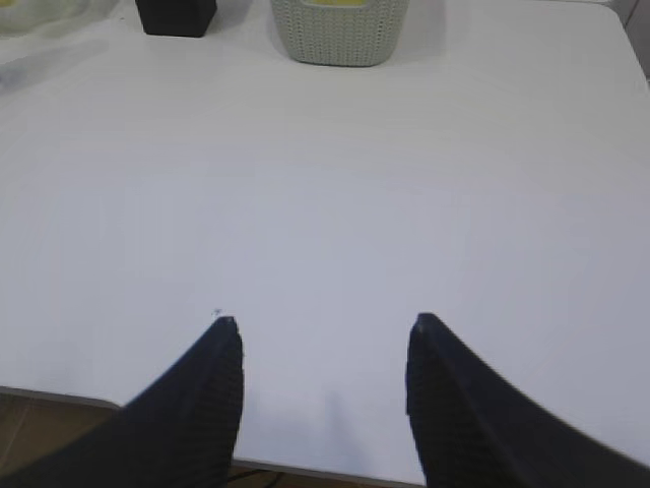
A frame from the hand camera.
<question>nearer the camera? the spot at (562, 95) or the spot at (581, 380)</question>
<answer>the spot at (581, 380)</answer>
<question>nearer the camera? the spot at (314, 81) or the spot at (374, 230)</question>
<answer>the spot at (374, 230)</answer>
<question>nearer the camera? the spot at (165, 112) or the spot at (313, 314)</question>
<answer>the spot at (313, 314)</answer>
<question>Could you check if the spot at (501, 428) is closer to the camera than 0.13 meters?</question>
<answer>Yep</answer>
<question>The spot at (313, 314) and the spot at (581, 380): distance in m?</question>
<answer>About 0.186 meters, straight-line.</answer>
